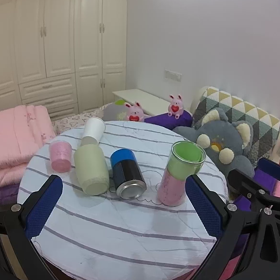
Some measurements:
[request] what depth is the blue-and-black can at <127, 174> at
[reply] 29.4 cm.
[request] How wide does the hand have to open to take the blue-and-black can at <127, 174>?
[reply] 6.2 cm.
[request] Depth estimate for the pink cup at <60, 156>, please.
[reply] 35.0 cm.
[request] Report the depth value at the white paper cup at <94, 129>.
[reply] 45.8 cm.
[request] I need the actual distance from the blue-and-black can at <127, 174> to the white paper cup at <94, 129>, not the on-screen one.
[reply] 21.5 cm.
